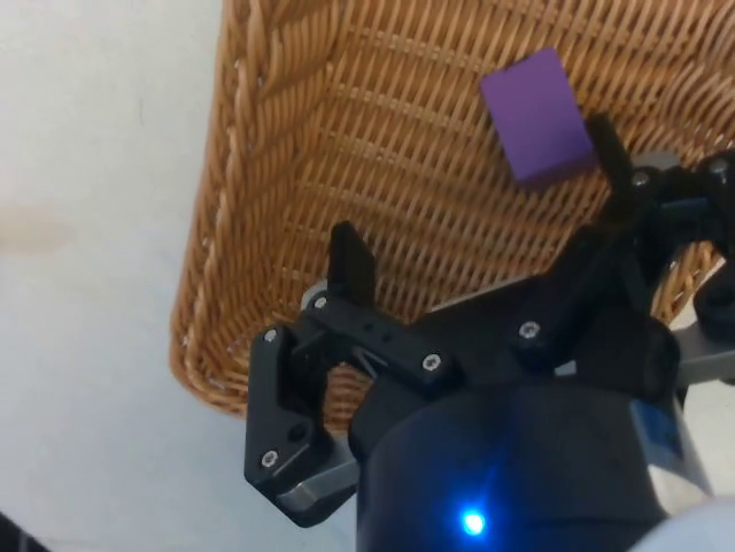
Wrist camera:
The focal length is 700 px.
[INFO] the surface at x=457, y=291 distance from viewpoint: 14 inches.
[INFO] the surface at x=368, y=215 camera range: 13 inches.
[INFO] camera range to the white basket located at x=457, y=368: No white basket in this image.
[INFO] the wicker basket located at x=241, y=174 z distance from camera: 10 inches.
